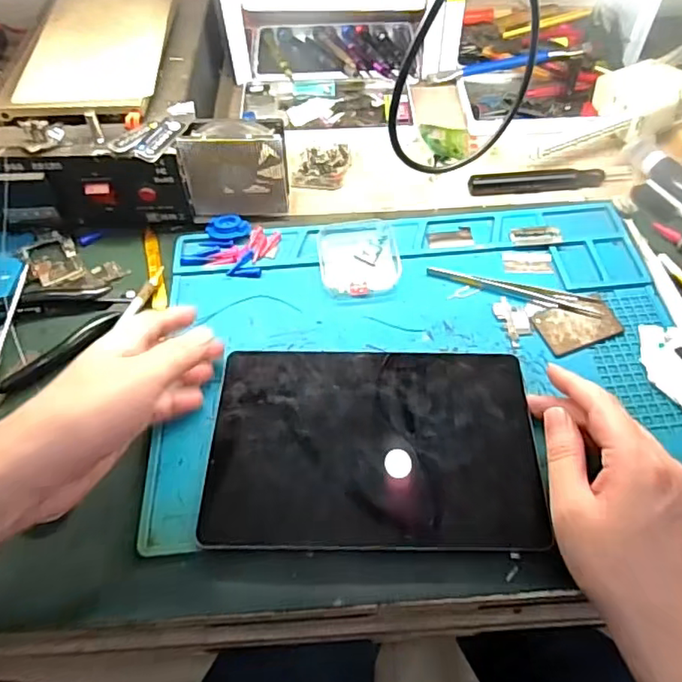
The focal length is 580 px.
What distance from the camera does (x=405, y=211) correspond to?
497 millimetres

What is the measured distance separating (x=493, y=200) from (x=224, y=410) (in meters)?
0.30

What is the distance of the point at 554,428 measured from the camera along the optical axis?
1.165ft

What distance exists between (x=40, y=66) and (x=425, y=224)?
0.35 metres

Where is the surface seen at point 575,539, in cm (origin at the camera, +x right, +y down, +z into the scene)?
(12.3, 10.1, 31.8)

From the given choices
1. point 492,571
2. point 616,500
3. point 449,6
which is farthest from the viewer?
point 449,6

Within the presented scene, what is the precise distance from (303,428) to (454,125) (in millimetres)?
359

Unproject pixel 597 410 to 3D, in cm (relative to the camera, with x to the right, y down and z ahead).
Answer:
(14.6, 3.7, 33.4)

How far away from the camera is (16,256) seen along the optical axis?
1.556 feet

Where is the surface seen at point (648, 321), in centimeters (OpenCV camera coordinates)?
(23.2, -1.7, 43.0)

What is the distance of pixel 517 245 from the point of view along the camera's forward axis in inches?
18.48

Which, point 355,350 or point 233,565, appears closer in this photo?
point 233,565

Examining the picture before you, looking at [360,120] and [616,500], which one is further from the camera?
[360,120]

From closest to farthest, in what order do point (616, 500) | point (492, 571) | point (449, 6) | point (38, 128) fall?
1. point (616, 500)
2. point (492, 571)
3. point (38, 128)
4. point (449, 6)

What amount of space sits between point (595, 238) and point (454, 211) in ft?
0.39

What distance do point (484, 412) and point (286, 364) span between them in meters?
0.14

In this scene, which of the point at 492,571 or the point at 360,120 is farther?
the point at 360,120

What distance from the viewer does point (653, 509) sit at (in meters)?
0.30

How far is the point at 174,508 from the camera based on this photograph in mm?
373

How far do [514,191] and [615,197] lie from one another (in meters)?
0.09

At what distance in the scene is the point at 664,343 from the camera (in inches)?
16.47

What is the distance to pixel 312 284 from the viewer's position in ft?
1.50

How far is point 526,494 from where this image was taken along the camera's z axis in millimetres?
365
